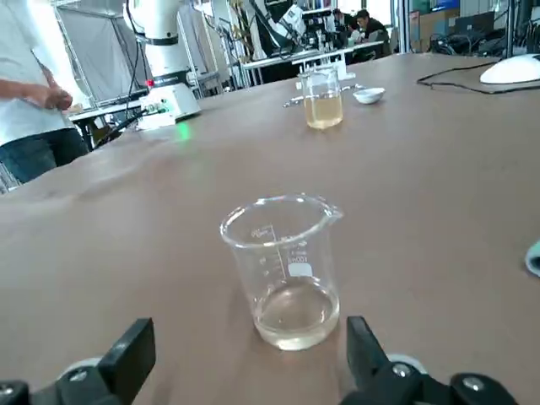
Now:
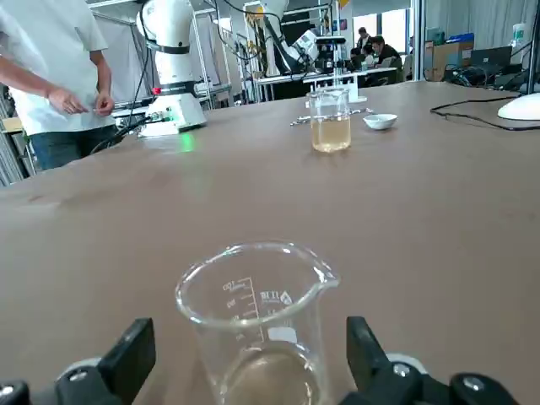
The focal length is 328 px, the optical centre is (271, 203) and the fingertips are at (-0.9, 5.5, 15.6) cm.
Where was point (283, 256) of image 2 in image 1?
[297, 205]
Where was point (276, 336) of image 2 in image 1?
[295, 272]
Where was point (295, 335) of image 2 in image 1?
[311, 269]
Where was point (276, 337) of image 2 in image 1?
[295, 272]
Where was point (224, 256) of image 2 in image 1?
[253, 207]
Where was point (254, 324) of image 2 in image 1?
[280, 244]
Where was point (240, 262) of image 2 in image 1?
[265, 212]
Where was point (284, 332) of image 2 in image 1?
[302, 267]
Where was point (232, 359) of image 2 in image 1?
[263, 288]
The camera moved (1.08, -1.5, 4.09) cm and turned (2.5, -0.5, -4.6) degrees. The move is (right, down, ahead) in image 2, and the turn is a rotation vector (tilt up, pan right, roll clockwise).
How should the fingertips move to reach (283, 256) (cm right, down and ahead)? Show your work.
In image 1: (297, 205)
Lens distortion: small
Corrected for the turn = (297, 205) rotated by (-2.5, 0.5, 4.6) degrees = (299, 222)
Parallax in y = 222 − 256 = -34 px
Pixels from centre = 222 − 203 = 19 px
Depth = (focal length × move down − pixels from centre × move ahead) ÷ parallax = (328 × (-1.5) − 19 × 4.09) ÷ (-34) = (-492 − 77.71) ÷ (-34) = -569.71 ÷ (-34) = 16.8 cm
Right of the camera = (x − centre x) × depth ÷ focal length = (283 − 271) × 16.8 ÷ 328 = 0.6 cm
Down from the camera = (y − centre y) × depth ÷ focal length = (256 − 203) × 16.8 ÷ 328 = 2.7 cm
From the fingertips = (right, down, depth) − fingertips = (0.6, 2.7, 16.8) − (-0.9, 5.5, 15.6) = (1.5, -2.8, 1.2) cm
Between the fingers? no
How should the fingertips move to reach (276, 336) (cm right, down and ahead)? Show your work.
In image 1: (295, 272)
Lens distortion: small
Corrected for the turn = (295, 272) rotated by (-2.5, 0.5, 4.6) degrees = (292, 289)
Parallax in y = 289 − 336 = -47 px
Pixels from centre = 289 − 203 = 86 px
Depth = (focal length × move down − pixels from centre × move ahead) ÷ parallax = (328 × (-1.5) − 86 × 4.09) ÷ (-47) = (-492 − 351.74) ÷ (-47) = -843.74 ÷ (-47) = 18.0 cm
Right of the camera = (x − centre x) × depth ÷ focal length = (276 − 271) × 18.0 ÷ 328 = 0.3 cm
Down from the camera = (y − centre y) × depth ÷ focal length = (336 − 203) × 18.0 ÷ 328 = 7.3 cm
From the fingertips = (right, down, depth) − fingertips = (0.3, 7.3, 18.0) − (-0.9, 5.5, 15.6) = (1.2, 1.8, 2.4) cm
Between the fingers? no
